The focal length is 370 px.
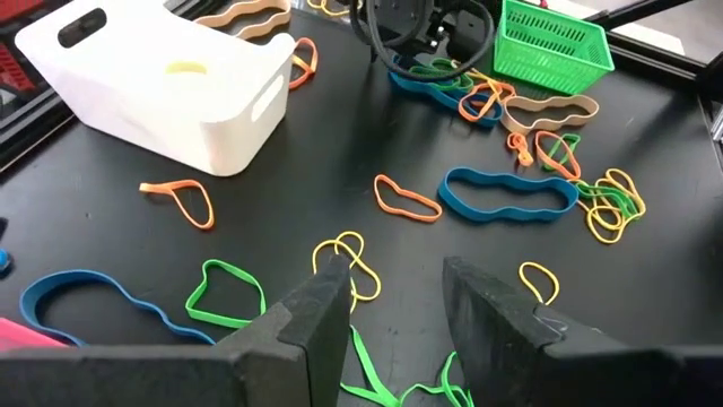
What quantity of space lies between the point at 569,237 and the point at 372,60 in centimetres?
32.1

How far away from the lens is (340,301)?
8.5 cm

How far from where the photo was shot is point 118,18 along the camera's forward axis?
0.36 m

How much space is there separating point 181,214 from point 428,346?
0.779 ft

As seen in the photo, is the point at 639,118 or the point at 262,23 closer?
the point at 262,23

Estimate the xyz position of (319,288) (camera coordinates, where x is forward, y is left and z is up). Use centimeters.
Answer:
(8.1, 1.0, -1.8)

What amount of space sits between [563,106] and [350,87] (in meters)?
0.29

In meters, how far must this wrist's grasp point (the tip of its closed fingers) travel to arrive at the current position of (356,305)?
0.20

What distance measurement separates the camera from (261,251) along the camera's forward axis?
312 millimetres

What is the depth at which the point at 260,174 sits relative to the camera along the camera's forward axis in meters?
0.35

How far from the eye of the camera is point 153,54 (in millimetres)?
391

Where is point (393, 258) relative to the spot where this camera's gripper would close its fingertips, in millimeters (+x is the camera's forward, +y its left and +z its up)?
(219, -16, -27)

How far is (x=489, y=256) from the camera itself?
13.60 inches

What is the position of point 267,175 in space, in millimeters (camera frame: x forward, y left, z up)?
(356, 95, 30)

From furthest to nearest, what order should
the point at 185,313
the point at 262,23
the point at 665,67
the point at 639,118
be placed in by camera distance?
the point at 665,67, the point at 639,118, the point at 262,23, the point at 185,313

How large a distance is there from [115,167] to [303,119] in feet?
0.61

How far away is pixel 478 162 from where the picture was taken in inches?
16.23

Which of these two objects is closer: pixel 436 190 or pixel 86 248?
pixel 86 248

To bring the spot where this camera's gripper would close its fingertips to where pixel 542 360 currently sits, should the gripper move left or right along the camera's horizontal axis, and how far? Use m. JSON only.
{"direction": "right", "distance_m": 0.017}

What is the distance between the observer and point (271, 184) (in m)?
0.35

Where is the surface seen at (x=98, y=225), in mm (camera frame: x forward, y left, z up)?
(301, 221, -15)

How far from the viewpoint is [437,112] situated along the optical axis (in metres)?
0.45

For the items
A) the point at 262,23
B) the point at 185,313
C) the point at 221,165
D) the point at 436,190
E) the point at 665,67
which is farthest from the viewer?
the point at 665,67

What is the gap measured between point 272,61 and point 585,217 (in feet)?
1.17

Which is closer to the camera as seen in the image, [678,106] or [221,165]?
[221,165]

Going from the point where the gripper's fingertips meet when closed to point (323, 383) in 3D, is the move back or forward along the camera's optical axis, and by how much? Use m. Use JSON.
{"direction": "back", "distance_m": 0.038}

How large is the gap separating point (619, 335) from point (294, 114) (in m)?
0.38
